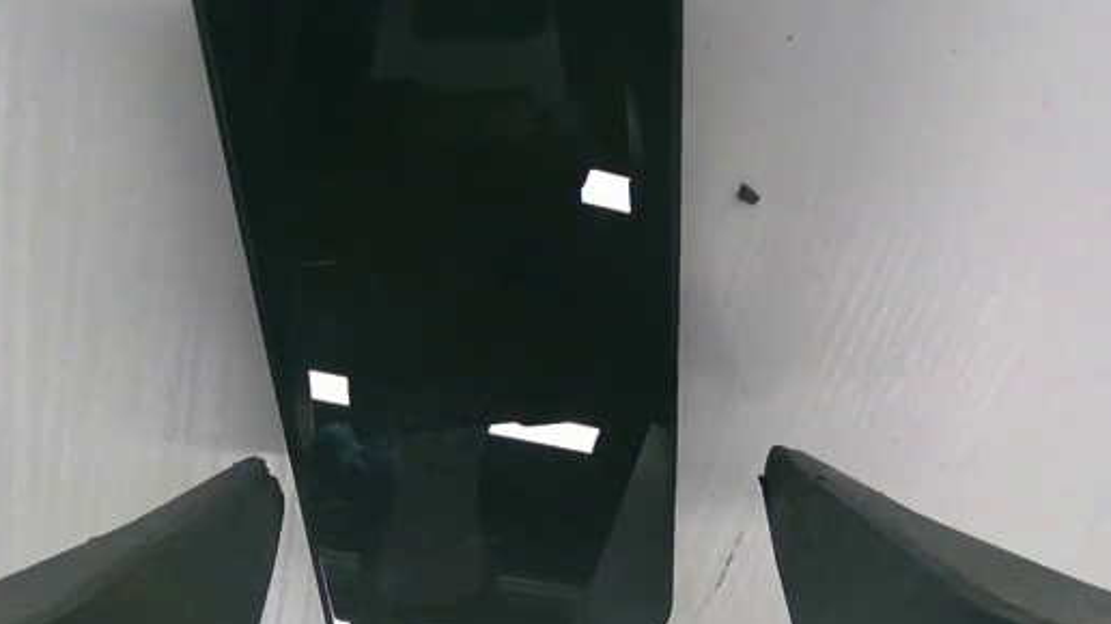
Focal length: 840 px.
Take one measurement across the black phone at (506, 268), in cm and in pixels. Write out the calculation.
Real size ≈ 7.2 cm
Opposite edges: (253, 283), (677, 258)
Apparent size = √((677 − 253)² + (283 − 258)²) = 425 px
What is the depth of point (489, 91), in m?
0.131
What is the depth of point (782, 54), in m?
0.140
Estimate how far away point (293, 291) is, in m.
0.141
